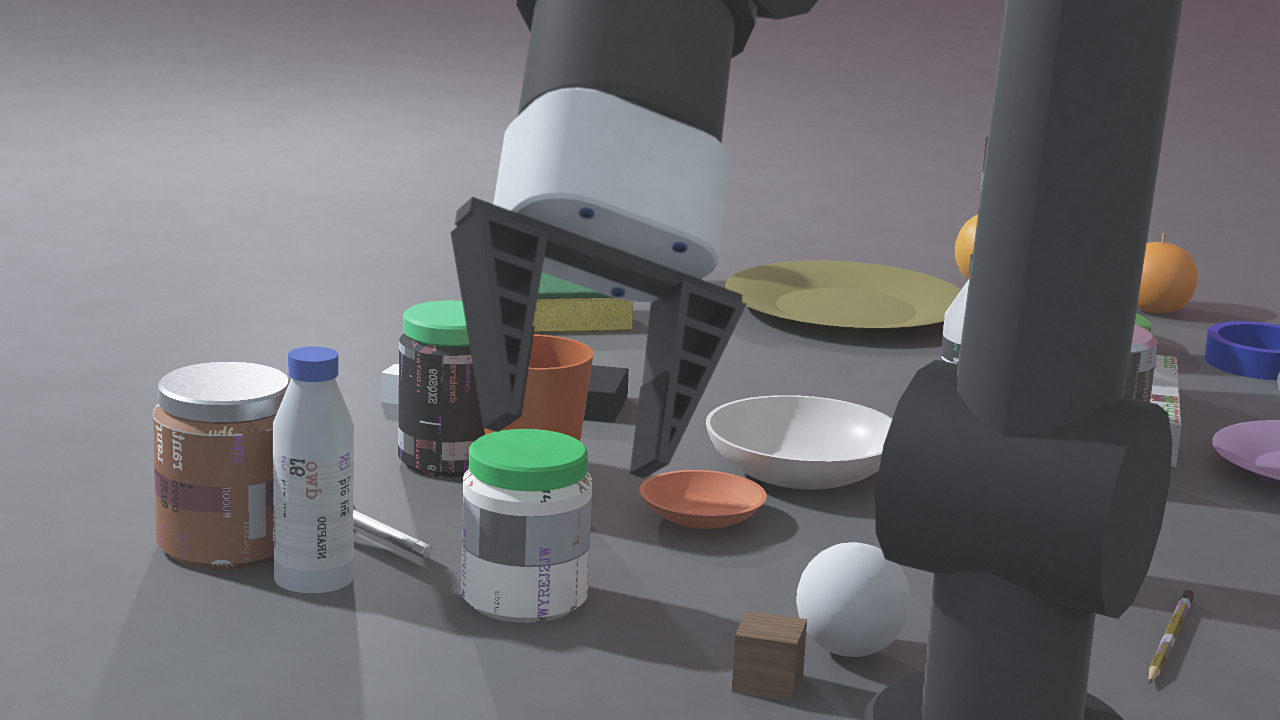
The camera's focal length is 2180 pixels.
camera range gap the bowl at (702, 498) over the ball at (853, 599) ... 26 cm
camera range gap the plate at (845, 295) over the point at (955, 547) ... 96 cm
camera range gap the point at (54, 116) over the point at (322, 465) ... 134 cm
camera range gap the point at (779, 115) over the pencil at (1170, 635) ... 154 cm
